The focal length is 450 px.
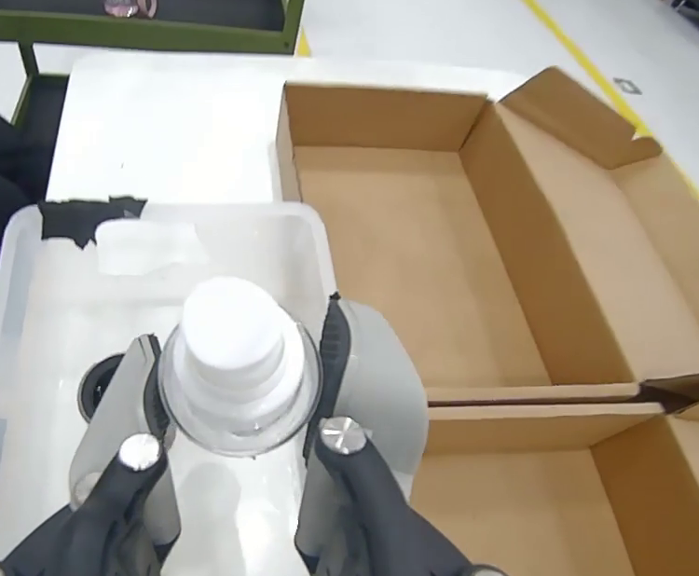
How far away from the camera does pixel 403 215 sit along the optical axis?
456 mm

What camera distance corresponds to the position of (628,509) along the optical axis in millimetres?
322

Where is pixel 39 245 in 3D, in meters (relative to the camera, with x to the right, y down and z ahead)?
(-0.201, -0.030, 0.260)

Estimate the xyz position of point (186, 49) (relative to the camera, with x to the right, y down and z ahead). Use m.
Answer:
(-0.319, -0.467, 0.866)

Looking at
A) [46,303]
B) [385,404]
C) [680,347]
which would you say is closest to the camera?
[385,404]

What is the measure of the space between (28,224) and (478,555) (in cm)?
35.7

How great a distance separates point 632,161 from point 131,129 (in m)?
0.57

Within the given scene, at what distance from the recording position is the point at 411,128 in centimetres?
49.7

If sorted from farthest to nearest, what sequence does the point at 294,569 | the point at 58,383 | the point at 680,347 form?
the point at 680,347
the point at 58,383
the point at 294,569

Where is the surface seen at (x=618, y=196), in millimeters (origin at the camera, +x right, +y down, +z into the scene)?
(288, -98, 549)

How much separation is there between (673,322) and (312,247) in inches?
12.63

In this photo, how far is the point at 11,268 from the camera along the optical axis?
223mm

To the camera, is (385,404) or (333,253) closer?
(385,404)

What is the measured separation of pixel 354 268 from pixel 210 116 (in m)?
0.24

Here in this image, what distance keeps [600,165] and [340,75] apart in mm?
322

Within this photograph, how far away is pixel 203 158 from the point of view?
44.6 cm

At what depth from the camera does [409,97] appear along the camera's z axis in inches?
18.48

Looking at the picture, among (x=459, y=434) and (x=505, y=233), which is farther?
(x=505, y=233)

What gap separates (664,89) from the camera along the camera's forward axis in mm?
2285

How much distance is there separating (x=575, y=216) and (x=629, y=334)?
0.12 meters

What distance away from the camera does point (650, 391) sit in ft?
1.05

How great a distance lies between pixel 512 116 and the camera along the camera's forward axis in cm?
48.8

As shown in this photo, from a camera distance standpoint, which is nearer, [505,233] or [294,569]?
[294,569]
